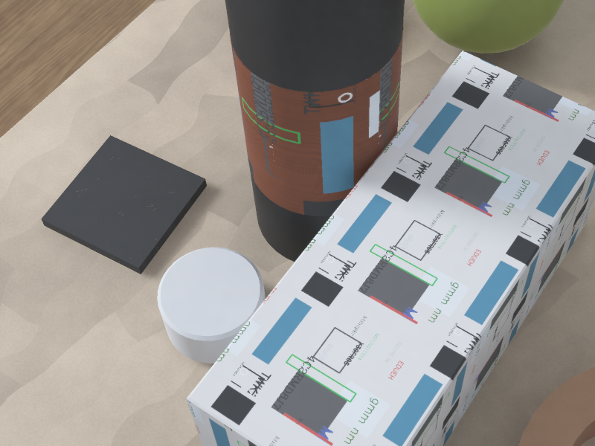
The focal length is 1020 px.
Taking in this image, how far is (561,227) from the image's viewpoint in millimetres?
380

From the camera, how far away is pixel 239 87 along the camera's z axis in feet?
1.201

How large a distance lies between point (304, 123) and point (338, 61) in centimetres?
3.3

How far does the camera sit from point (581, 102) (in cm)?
47.7

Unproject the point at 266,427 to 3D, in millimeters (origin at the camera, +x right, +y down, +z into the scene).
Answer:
(-10, 65, 324)

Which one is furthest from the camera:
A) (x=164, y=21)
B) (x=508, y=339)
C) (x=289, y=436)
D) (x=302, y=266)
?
(x=164, y=21)

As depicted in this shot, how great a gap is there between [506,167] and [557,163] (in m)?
0.019

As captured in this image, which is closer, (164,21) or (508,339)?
(508,339)

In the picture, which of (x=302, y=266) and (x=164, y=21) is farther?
(x=164, y=21)

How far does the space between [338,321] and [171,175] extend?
0.477 feet

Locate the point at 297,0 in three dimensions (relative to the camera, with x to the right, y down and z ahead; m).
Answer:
(0.000, -0.068, 0.311)

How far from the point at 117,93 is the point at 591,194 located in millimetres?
227

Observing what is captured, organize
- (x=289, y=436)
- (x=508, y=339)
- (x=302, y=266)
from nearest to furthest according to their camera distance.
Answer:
(x=289, y=436)
(x=302, y=266)
(x=508, y=339)

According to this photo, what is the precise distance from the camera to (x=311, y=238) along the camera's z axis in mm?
416

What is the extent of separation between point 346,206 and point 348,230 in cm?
1.0

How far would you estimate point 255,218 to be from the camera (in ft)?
1.478

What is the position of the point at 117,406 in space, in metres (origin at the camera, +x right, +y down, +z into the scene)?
(-0.071, 0.073, 0.405)

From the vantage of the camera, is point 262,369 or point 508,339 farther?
point 508,339

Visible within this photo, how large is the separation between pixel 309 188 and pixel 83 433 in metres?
0.131

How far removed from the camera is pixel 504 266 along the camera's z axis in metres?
0.351

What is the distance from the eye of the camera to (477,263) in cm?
35.2

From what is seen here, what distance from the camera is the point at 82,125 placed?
483 millimetres

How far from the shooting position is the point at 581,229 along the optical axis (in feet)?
1.435
